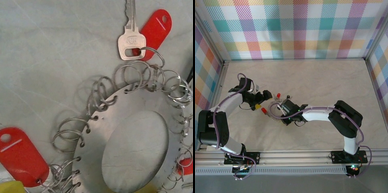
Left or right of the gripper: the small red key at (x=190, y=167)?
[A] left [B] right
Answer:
B
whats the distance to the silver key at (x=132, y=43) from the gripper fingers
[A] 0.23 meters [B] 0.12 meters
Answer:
B
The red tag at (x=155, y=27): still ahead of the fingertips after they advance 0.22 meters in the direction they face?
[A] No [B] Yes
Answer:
A
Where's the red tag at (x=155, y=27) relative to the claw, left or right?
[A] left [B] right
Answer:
B
